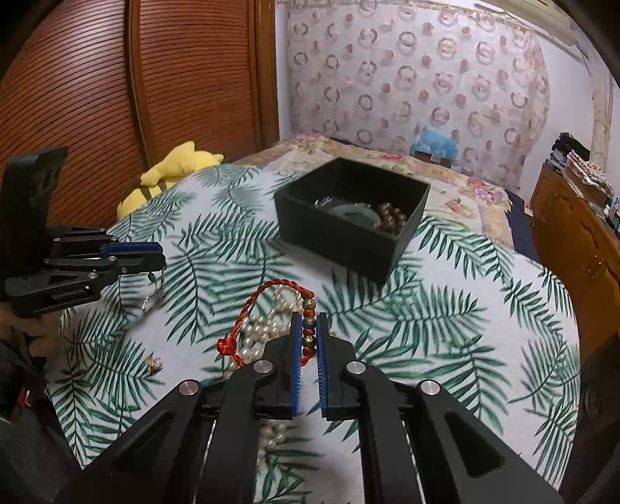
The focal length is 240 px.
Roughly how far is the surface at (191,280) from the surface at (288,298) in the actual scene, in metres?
roughly 0.107 m
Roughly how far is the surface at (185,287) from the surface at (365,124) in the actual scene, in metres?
roughly 2.095 m
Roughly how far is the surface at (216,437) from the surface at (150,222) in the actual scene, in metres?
roughly 0.370 m
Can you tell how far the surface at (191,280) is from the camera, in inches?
It's roughly 8.9 in from the lens.
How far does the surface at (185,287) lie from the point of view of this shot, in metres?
Its depth is about 0.219 m.
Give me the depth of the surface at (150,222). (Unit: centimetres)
It's roughly 31.4 cm from the lens.
